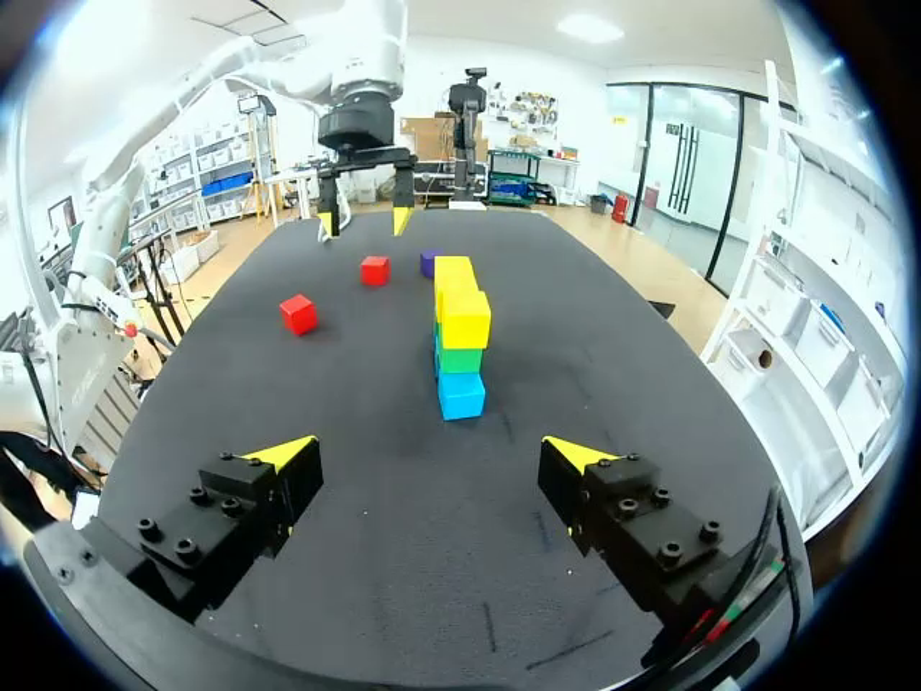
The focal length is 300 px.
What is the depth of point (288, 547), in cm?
14.0
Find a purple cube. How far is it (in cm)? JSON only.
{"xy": [426, 259], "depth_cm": 40.5}
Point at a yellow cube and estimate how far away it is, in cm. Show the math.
Pixel: (465, 320)
Opposite edges: (465, 291), (465, 349)
Span in pixels = 349 - 291 = 58 px
True span ≈ 4.0 cm
Depth = focal length × true span / span in pixels = 300 × 4.0 / 58 = 20.7 cm
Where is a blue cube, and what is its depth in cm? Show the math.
Pixel: (462, 392)
Opposite edges: (439, 397), (484, 397)
Span in pixels = 484 - 439 = 45 px
True span ≈ 3.3 cm
Depth = focal length × true span / span in pixels = 300 × 3.3 / 45 = 22.0 cm
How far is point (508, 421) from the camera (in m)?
0.23
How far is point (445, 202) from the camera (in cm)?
367.3
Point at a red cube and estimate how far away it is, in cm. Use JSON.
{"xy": [298, 313], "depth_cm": 30.1}
